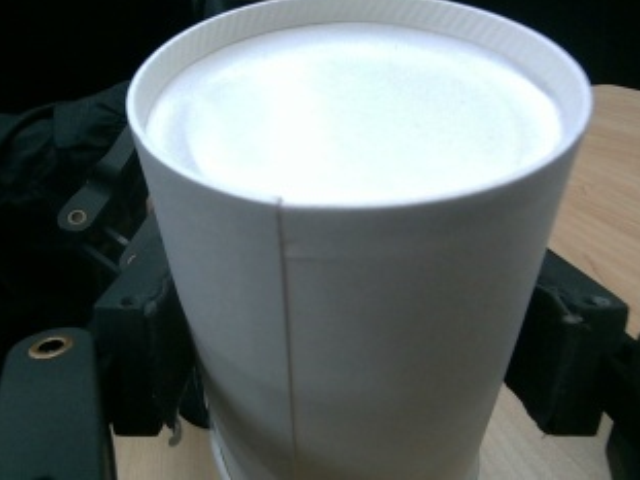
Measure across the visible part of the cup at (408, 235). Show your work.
Real size ≈ 4.9 cm
Opposite edges: (163, 235), (548, 235)
Size in pixels = 548 - 163 = 385 px
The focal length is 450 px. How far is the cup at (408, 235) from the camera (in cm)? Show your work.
Distance = focal length * real size / size in pixels = 450 * 4.9 / 385 = 5.7 cm
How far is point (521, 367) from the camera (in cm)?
7.8
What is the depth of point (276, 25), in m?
0.07
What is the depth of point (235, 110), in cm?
6.3
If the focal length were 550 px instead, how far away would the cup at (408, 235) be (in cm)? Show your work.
Distance = focal length * real size / size in pixels = 550 * 4.9 / 385 = 7.0 cm
